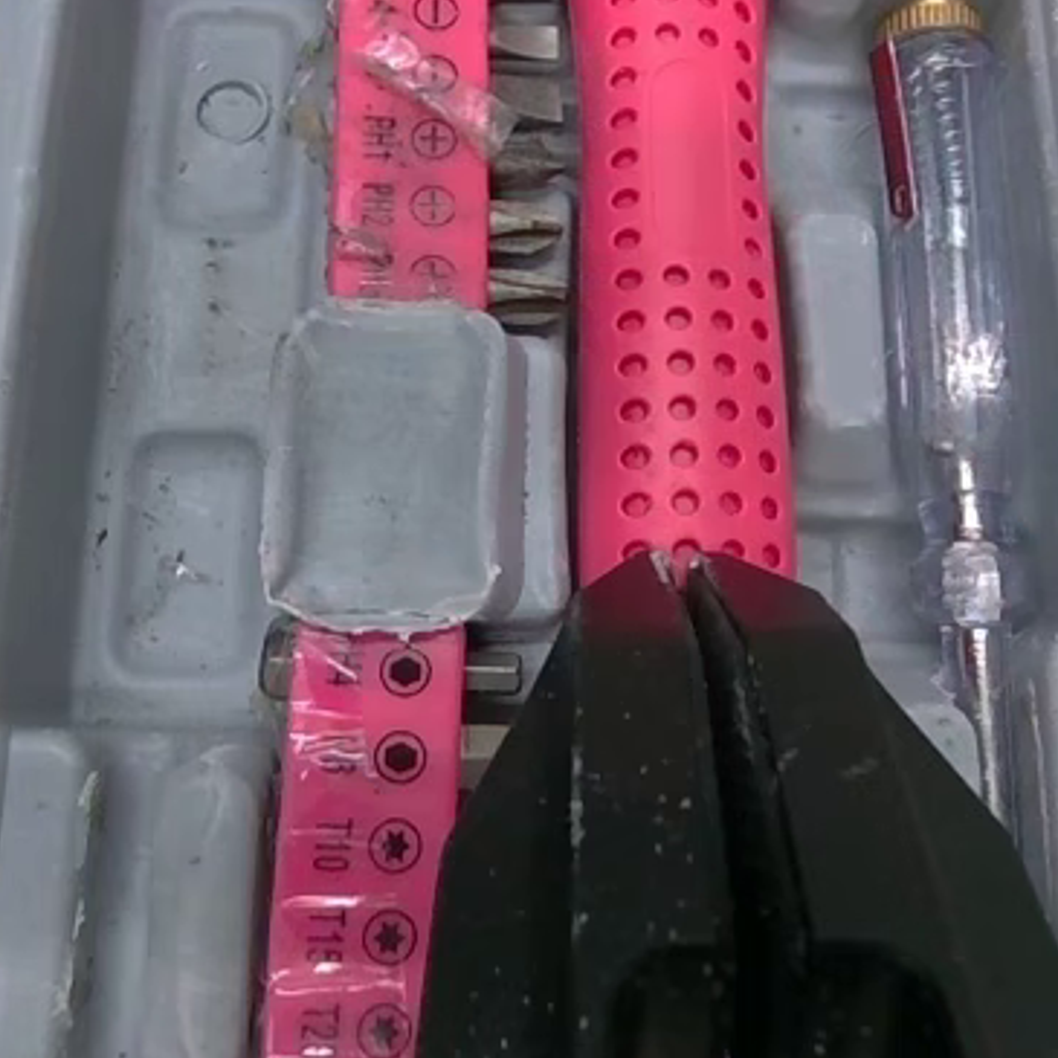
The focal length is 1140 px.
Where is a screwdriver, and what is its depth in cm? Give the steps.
Pixel: (931, 59)
Opposite edges: (909, 417), (1010, 410)
Span in pixels = sqrt((1010 - 909)^2 + (417 - 410)^2) = 101 px
Real span ≈ 1.0 cm
Distance from the camera = focal length * real span / span in pixels = 1140 * 1.0 / 101 = 11.3 cm
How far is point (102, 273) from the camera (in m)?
0.12
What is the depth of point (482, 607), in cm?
10.6
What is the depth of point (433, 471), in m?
0.11
